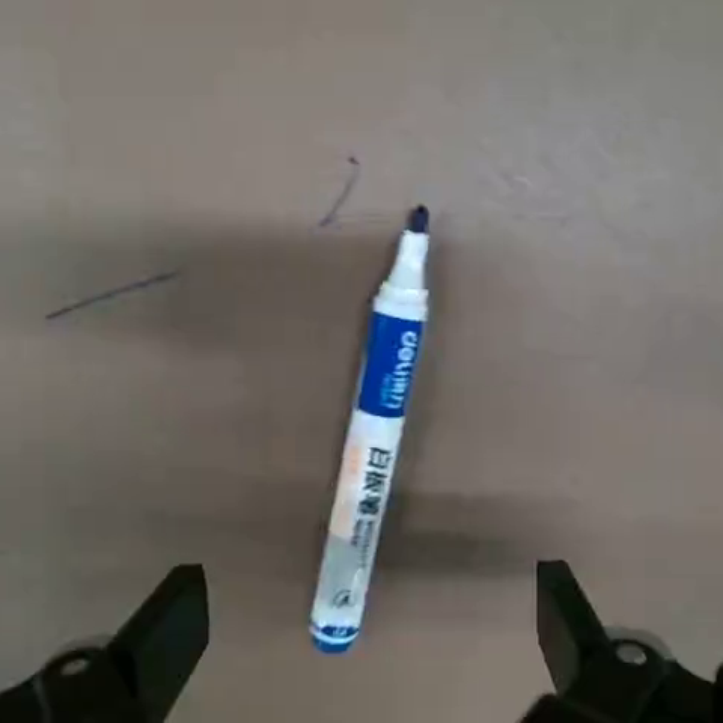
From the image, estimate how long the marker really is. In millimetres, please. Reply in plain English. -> Maybe 136 millimetres.
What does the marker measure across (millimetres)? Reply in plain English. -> Best guess: 15 millimetres.
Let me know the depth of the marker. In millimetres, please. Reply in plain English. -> About 165 millimetres from the camera.
